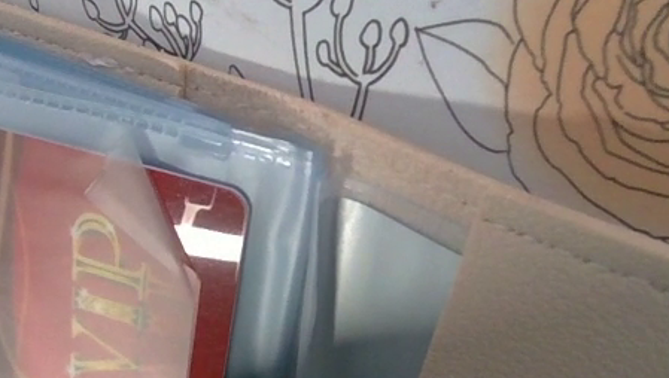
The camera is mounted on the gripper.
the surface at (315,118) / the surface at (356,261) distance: 0.018 m.
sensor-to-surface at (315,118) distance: 0.077 m.
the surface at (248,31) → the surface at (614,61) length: 0.042 m.
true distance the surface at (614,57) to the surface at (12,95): 0.070 m.
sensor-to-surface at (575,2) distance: 0.065 m.
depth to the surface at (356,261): 0.078 m.
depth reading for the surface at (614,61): 0.065 m.
